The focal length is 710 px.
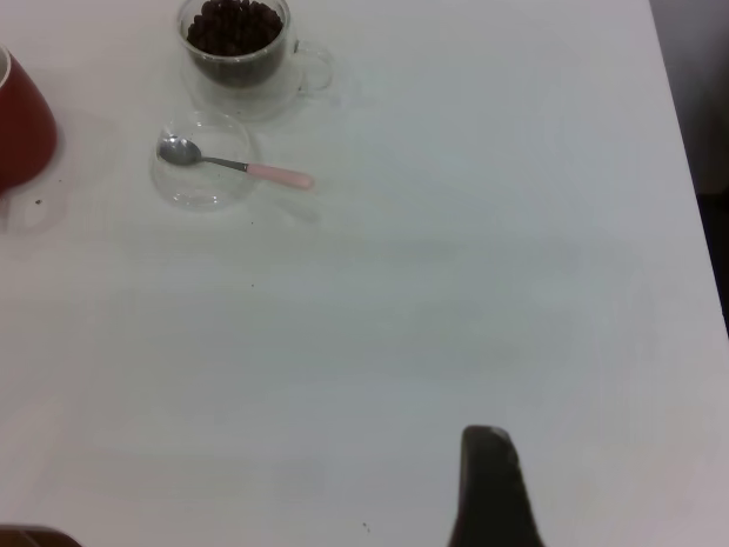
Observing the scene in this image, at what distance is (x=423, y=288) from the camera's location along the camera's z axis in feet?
1.72

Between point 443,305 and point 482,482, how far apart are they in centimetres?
41.8

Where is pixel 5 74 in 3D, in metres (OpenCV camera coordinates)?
(-0.249, -0.138, 0.500)

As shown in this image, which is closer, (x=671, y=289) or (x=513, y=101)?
(x=671, y=289)

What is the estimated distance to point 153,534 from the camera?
43.8cm

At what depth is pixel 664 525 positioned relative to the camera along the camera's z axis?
44.5 centimetres

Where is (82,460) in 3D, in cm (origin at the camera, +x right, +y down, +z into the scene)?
(-18.0, 12.0, 45.9)

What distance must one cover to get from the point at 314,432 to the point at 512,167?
266 mm

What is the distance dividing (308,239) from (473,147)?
15.9cm

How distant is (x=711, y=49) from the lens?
3.135 ft

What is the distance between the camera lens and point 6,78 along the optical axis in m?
0.50

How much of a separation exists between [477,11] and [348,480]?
0.44m

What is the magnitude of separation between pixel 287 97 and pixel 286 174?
0.275 ft

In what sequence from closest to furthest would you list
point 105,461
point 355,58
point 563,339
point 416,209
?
point 105,461
point 563,339
point 416,209
point 355,58

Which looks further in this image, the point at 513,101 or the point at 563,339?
the point at 513,101

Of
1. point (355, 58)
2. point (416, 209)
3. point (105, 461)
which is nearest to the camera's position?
point (105, 461)

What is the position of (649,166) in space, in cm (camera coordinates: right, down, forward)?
(22.8, -8.6, 58.0)

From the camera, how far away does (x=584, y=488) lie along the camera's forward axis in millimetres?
456

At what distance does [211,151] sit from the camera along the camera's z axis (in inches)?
22.88

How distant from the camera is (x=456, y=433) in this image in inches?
18.58

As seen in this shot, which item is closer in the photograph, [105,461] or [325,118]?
[105,461]

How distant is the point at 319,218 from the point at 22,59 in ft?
1.01

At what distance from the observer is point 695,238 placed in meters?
0.55
